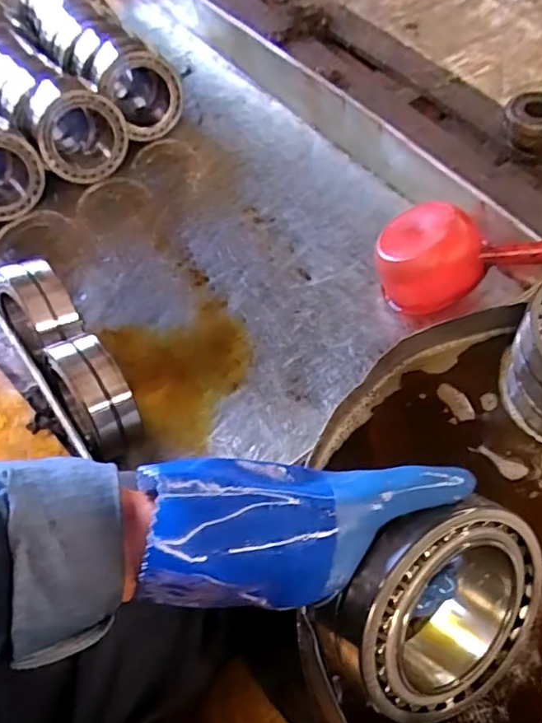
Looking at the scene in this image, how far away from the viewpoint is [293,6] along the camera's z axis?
131.9 centimetres

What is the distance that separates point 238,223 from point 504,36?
2.825 ft

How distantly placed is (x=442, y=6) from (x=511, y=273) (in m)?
0.915

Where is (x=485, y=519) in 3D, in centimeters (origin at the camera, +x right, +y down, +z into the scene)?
(14.0, 10.3, 35.0)

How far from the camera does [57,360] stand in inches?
27.92

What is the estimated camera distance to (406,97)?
1177 millimetres

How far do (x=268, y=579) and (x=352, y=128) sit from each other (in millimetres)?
865

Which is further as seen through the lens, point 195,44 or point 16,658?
point 195,44

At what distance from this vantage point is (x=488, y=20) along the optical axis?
4.618 feet

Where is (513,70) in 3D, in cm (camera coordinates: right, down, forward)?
(54.4, -62.9, 132.7)

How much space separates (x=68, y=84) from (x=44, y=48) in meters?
0.244

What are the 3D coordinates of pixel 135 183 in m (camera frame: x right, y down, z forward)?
(-0.235, -0.308, 1.134)

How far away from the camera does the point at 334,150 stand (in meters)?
1.053

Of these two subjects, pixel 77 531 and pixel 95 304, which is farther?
pixel 95 304

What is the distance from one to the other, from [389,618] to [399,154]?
0.799 metres

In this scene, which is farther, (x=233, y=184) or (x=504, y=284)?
(x=233, y=184)

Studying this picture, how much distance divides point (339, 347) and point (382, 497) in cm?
51.8

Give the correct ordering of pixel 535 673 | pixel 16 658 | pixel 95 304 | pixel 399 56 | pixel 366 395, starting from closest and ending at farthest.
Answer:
pixel 16 658 < pixel 535 673 < pixel 366 395 < pixel 95 304 < pixel 399 56

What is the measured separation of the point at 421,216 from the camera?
2.676 feet

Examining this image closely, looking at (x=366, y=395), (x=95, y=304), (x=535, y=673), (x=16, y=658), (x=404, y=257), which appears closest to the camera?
(x=16, y=658)

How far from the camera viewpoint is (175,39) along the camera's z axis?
1.279 meters

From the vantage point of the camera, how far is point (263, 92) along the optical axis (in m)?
1.134

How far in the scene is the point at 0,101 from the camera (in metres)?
1.082
